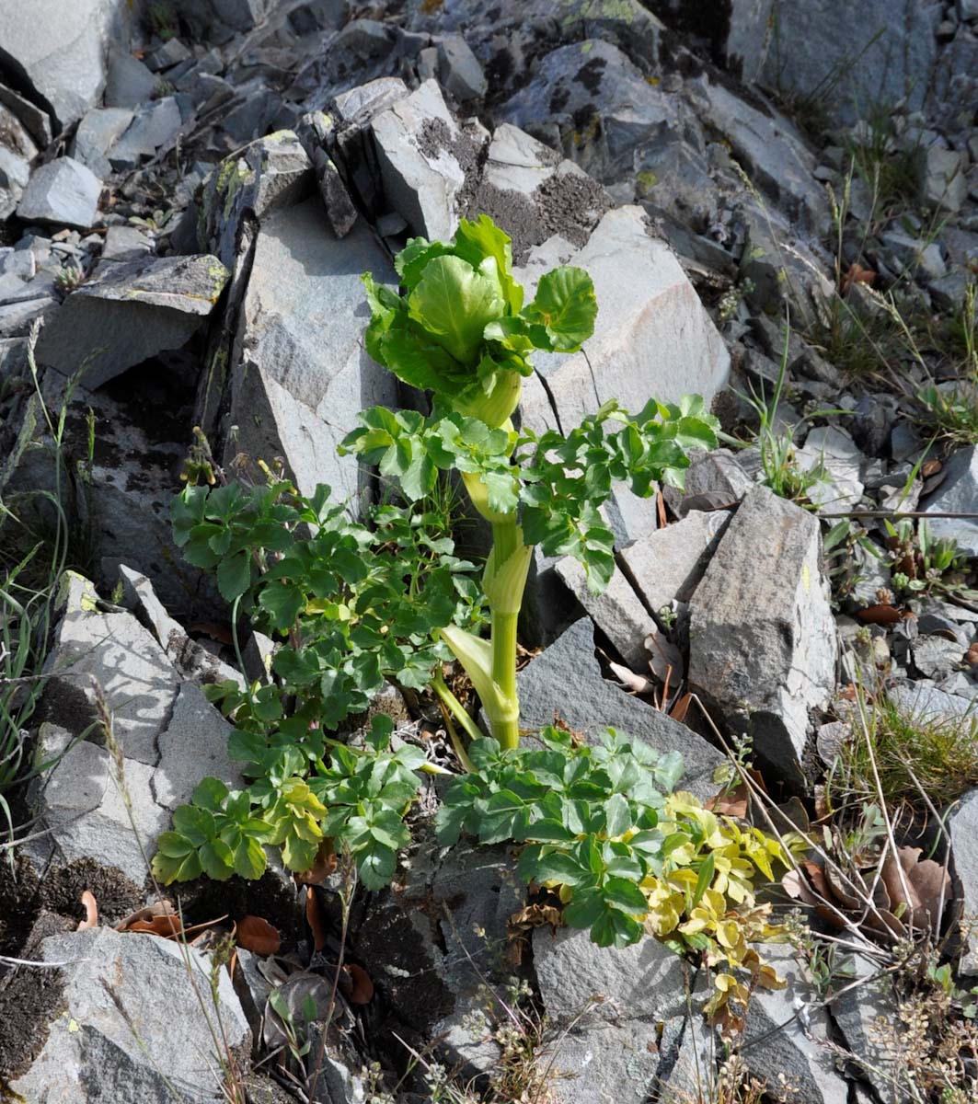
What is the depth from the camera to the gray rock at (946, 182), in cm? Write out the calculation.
Edges: (943, 146), (943, 210)
True span parallel to the image plane ≈ 33.3 cm
Apparent span = 210 - 146 = 64 px
Focal length ≈ 1020 px
Depth = focal length * true span / apparent span = 1020 * 33.3 / 64 = 530.7 cm
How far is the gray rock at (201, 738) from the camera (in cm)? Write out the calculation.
Edges: (184, 681), (184, 803)
True span parallel to the image plane ≈ 35.8 cm
Apparent span = 803 - 681 = 122 px
Depth = focal length * true span / apparent span = 1020 * 35.8 / 122 = 299.3 cm
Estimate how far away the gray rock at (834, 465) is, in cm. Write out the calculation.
Edges: (830, 425), (830, 512)
True span parallel to the image plane ≈ 36.6 cm
Apparent span = 512 - 425 = 87 px
Depth = focal length * true span / apparent span = 1020 * 36.6 / 87 = 429.1 cm
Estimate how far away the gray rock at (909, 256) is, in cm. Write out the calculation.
Edges: (882, 247), (946, 267)
True span parallel to the image plane ≈ 33.4 cm
Apparent span = sqrt((946 - 882)^2 + (267 - 247)^2) = 67 px
Depth = focal length * true span / apparent span = 1020 * 33.4 / 67 = 508.5 cm
